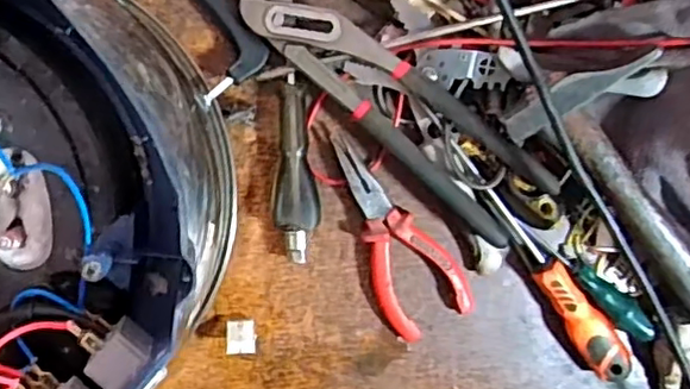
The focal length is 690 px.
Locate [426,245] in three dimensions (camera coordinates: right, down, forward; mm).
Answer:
(52, 33, 479)

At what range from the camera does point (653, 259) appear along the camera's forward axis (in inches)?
18.79

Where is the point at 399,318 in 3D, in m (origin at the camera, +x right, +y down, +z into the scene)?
(0.034, 0.083, 0.486)

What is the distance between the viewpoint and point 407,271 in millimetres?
496

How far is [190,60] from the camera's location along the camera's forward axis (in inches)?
17.73

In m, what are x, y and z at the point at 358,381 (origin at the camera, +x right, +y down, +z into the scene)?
(0.006, 0.130, 0.499)

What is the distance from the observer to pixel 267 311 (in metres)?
0.483

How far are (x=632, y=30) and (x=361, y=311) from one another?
0.821 feet

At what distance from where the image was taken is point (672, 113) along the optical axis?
1.454ft

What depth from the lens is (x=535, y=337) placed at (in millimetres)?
510

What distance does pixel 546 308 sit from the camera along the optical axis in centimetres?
50.5

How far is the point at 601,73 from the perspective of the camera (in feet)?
1.407

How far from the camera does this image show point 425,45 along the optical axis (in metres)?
0.461

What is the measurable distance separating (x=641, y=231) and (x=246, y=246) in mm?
255
